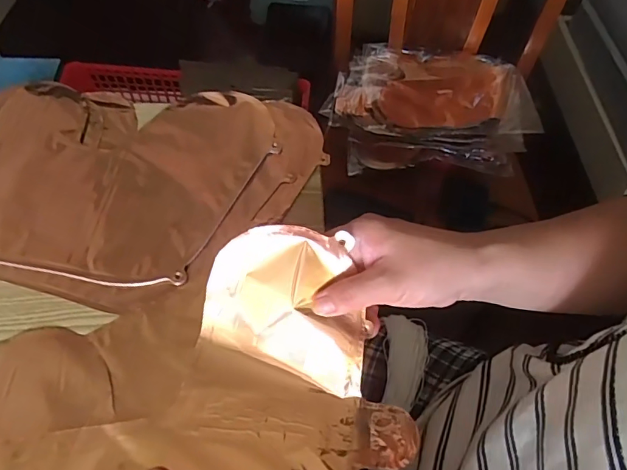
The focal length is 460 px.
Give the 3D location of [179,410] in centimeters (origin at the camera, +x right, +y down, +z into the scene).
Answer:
(-9.0, 11.9, 31.9)

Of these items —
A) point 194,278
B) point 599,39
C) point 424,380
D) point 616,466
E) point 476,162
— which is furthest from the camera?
point 599,39

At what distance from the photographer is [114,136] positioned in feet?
1.450

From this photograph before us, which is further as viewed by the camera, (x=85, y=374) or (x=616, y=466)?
(x=85, y=374)

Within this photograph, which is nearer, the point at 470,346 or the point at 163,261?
the point at 163,261

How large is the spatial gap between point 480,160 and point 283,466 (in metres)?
0.610

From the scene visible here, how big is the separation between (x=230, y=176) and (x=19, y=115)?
0.707 ft

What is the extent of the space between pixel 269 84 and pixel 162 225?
0.498 m

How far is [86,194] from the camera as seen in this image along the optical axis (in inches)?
15.98

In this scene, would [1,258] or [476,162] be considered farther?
[476,162]

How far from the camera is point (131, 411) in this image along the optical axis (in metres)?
0.319

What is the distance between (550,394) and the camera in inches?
11.60

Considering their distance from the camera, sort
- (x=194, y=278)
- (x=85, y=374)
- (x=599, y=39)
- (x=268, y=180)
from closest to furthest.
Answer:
(x=85, y=374), (x=194, y=278), (x=268, y=180), (x=599, y=39)

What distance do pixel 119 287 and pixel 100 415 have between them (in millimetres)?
93

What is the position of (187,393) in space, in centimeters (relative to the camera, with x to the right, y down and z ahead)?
(-8.7, 10.9, 32.5)

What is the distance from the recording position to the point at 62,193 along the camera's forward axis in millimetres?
406

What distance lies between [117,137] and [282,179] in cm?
16.6

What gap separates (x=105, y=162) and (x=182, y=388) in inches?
8.81

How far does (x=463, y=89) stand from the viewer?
865mm

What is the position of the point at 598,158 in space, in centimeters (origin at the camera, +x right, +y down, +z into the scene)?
(93.5, -25.3, 145.4)

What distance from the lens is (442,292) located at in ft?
0.981

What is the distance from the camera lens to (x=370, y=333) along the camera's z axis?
32.7 centimetres

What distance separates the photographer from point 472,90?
0.862 meters
